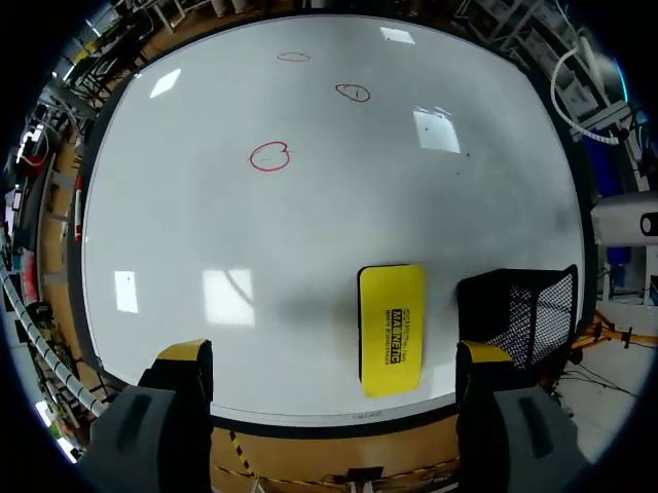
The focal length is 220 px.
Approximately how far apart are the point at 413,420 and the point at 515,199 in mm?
285

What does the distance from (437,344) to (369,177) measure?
0.559 ft

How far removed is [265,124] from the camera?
0.185 metres

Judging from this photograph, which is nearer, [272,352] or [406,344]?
[406,344]

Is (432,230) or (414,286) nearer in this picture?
(414,286)

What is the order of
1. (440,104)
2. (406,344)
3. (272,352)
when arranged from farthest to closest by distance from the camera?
(440,104), (272,352), (406,344)

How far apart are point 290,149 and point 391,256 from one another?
0.439 ft

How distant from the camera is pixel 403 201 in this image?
0.184 meters

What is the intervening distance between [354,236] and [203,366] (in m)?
0.146

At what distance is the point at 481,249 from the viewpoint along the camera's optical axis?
185 millimetres

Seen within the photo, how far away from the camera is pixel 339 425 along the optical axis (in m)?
0.171

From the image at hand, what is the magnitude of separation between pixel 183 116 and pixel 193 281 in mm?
206

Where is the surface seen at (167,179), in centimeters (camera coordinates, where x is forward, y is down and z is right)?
(17.8, -8.0, -18.6)

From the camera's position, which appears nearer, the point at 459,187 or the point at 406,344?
the point at 406,344

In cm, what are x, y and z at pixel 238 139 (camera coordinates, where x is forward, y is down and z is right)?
(18.3, -11.4, -9.8)

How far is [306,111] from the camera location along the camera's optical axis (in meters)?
0.187

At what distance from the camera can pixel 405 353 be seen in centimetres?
15.1

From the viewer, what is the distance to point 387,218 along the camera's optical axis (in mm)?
183

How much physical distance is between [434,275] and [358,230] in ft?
0.266

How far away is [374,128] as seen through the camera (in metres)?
0.188

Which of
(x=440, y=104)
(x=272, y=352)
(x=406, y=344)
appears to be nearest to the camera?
(x=406, y=344)

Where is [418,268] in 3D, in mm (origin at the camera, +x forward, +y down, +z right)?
(157, 13, 65)

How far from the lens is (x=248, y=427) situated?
168 mm
